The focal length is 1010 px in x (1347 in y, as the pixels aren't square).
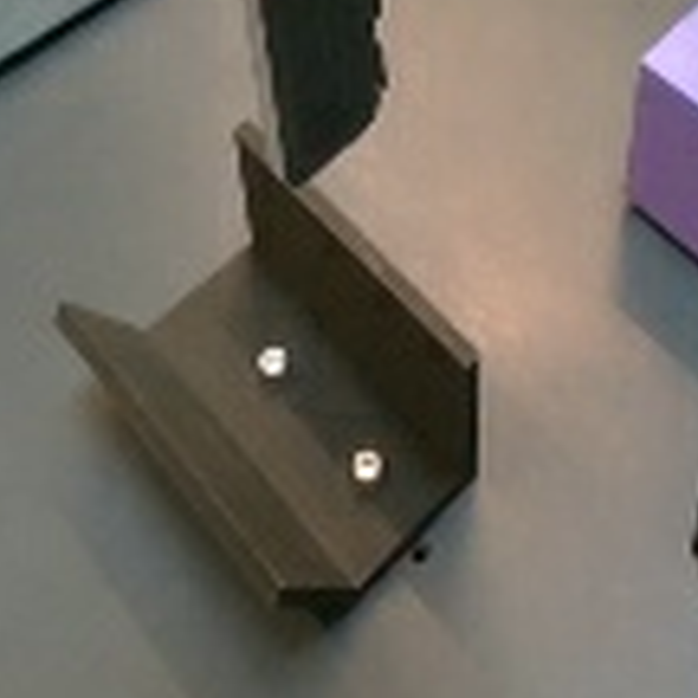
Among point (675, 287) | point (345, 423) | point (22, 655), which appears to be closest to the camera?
point (22, 655)

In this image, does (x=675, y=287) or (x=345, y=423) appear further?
(x=675, y=287)

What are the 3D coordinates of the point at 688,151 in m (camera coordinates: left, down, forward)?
(-0.128, -0.056, 0.377)

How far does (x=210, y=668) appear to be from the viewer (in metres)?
0.326

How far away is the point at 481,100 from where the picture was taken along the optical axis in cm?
45.7

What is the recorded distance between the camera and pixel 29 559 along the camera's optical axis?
35.3 cm

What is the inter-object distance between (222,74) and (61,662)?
22.6 centimetres

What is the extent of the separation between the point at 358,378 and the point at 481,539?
0.066 metres

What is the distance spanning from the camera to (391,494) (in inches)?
13.62

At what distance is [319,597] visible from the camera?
12.48 inches

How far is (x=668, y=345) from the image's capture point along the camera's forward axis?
14.90 inches

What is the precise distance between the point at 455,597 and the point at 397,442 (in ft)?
0.161

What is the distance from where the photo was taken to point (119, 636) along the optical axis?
13.19 inches

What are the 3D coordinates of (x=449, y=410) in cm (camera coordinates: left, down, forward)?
(-3.4, 1.6, 33.7)

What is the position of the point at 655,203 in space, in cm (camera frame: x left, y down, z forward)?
(-12.4, -4.4, 40.2)

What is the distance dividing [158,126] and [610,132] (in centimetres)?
19.7

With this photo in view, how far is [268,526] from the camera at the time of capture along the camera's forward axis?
0.324m

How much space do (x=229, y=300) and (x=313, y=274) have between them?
39 millimetres

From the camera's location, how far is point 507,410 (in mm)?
369

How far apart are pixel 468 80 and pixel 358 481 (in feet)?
0.582

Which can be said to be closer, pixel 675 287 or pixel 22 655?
pixel 22 655

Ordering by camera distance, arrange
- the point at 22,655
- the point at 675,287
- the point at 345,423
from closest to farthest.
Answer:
the point at 22,655, the point at 345,423, the point at 675,287
